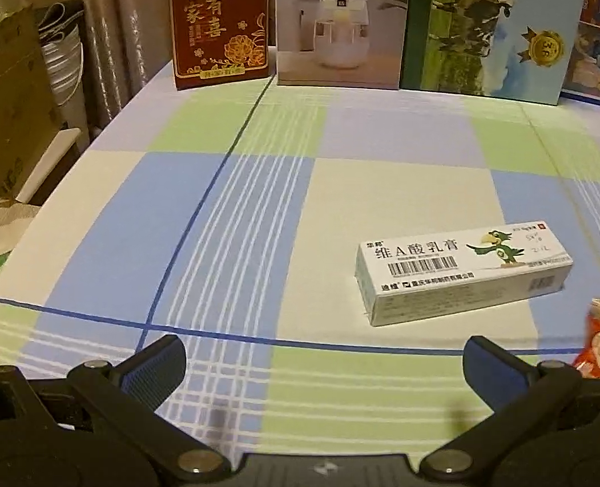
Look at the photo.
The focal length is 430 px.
Relative to the camera, the bench at <232, 193> sits at a depth of 30.7 cm.
A straight line from the bench at <232, 193> to pixel <283, 214> would be 4.5 cm long.
The segment joining pixel <530, 418> and pixel <76, 75> has a length of 141.4 cm.
In camera coordinates, pixel <283, 214> has a depth of 28.9 cm.
The distance from pixel <442, 420> to pixel <95, 175> is 31.3 cm.
The segment joining pixel <347, 426> and pixel <148, 283> has a length of 14.2 cm.
When pixel <442, 420> and pixel <148, 283> are compared by camera distance, the farther is pixel <148, 283>.
Seen from the camera, pixel <76, 75> lies at a depth of 113.2 cm.
